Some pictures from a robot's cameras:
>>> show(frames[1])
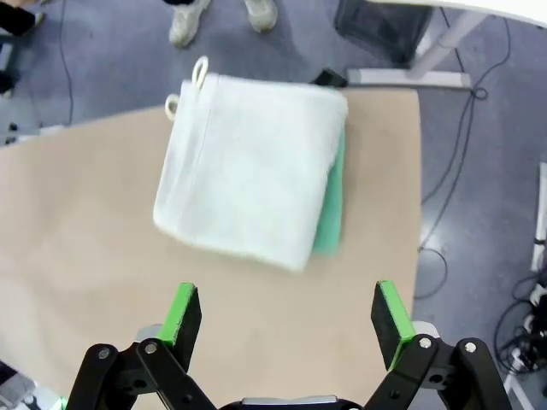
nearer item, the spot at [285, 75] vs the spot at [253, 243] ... the spot at [253, 243]
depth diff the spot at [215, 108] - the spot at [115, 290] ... -9.8 centimetres
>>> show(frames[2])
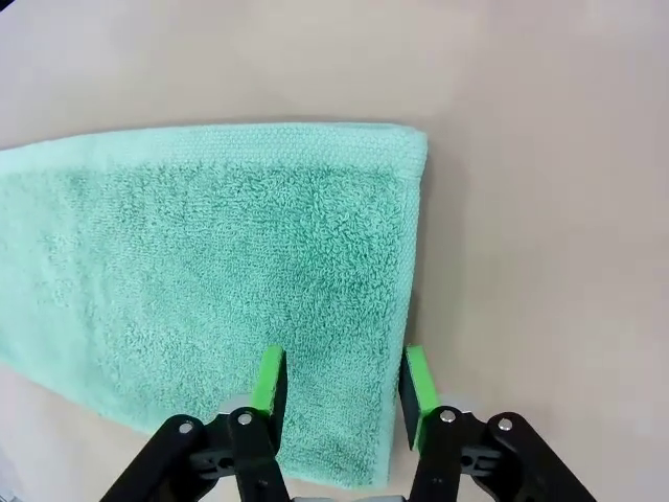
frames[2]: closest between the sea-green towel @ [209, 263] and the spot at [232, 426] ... the spot at [232, 426]
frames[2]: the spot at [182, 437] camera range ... 8.8 centimetres
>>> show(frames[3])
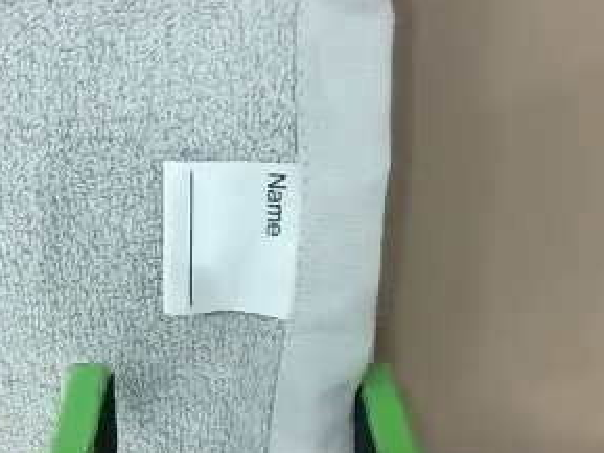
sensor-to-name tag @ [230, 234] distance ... 14.7 centimetres
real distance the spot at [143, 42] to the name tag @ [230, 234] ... 4.1 centimetres
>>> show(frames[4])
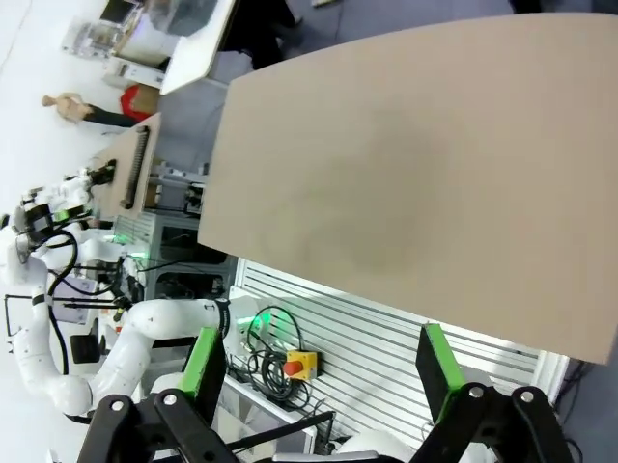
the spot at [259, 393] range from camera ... 104.6 centimetres
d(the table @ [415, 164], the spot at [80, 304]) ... 230.9 centimetres
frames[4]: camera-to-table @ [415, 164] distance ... 63.7 centimetres
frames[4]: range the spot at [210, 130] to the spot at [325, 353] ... 288.8 centimetres
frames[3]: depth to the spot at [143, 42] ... 14.2 centimetres
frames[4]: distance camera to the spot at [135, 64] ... 386.2 centimetres
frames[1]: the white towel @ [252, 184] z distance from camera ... 32.1 centimetres
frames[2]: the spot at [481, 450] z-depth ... 8.7 centimetres
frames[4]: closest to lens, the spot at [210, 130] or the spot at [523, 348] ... the spot at [523, 348]
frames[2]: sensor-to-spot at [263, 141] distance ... 14.8 centimetres
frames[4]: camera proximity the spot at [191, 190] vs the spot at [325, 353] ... the spot at [325, 353]
